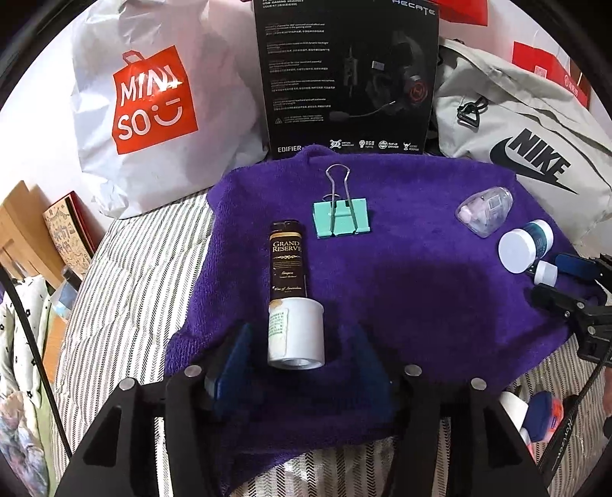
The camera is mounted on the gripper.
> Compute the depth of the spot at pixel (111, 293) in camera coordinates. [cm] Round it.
16 centimeters.
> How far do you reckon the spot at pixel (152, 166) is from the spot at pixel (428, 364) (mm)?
271 millimeters.
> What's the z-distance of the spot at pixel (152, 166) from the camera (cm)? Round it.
18 centimeters.
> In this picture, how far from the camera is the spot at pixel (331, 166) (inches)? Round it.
8 inches.
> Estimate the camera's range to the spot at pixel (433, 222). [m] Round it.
0.18 meters.
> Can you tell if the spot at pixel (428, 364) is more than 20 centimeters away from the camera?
No.
